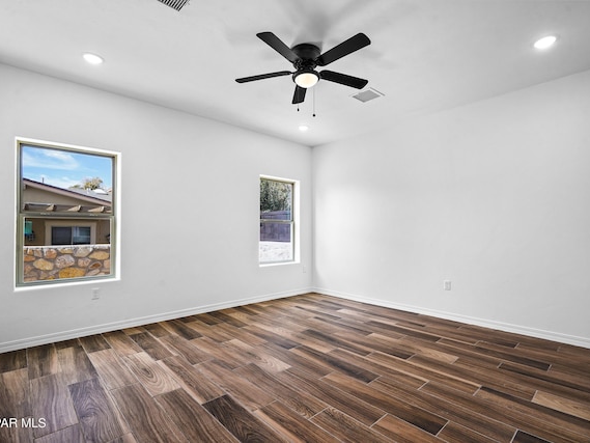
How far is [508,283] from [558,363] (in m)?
1.06

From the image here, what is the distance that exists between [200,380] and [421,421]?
5.52 ft

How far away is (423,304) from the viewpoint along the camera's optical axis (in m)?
4.43

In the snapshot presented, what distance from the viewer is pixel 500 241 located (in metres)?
3.72

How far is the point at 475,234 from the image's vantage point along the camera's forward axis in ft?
12.9

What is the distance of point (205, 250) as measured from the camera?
460cm

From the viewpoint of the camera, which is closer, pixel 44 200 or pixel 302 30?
pixel 302 30

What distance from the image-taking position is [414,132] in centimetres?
460

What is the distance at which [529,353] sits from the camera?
299cm

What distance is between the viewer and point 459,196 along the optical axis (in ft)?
13.5

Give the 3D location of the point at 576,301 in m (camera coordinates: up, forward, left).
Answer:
(-0.84, 3.18, -2.97)

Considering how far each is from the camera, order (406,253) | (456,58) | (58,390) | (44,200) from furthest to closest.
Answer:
(406,253) → (44,200) → (456,58) → (58,390)

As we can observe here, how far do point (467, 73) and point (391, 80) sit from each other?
774 mm

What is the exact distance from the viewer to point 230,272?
4883 millimetres

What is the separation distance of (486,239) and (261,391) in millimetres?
3227

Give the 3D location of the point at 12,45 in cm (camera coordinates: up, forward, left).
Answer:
(158, 289, 252)

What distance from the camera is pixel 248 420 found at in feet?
6.62

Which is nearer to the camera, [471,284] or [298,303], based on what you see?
[471,284]

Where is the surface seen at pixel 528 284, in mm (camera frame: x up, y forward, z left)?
(-728, 3489, -2686)

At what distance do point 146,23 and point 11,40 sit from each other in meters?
1.31

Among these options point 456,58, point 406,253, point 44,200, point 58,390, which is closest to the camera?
point 58,390

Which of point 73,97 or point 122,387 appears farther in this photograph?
point 73,97

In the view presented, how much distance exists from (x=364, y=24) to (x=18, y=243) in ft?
13.0
